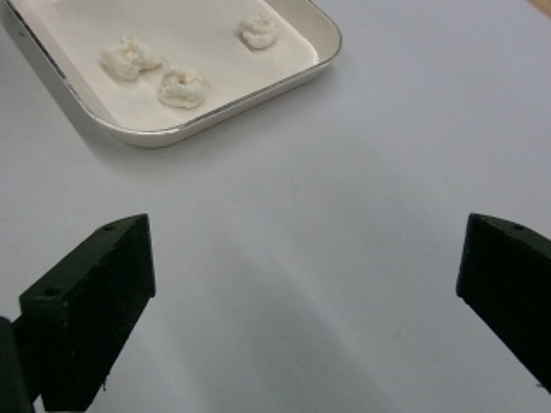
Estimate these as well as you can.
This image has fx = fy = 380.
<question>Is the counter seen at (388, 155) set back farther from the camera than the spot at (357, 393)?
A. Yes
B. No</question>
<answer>A</answer>
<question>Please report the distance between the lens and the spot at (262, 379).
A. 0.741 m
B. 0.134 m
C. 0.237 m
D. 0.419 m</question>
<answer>B</answer>
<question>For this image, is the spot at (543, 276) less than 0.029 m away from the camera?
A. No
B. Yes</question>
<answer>A</answer>
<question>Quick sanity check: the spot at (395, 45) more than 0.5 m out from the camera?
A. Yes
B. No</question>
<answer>B</answer>
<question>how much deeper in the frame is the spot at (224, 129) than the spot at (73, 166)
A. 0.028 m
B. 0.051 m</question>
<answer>A</answer>
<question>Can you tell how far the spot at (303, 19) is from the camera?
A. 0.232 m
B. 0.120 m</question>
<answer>A</answer>
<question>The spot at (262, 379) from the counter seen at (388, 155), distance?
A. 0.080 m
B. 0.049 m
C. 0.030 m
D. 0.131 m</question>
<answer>D</answer>
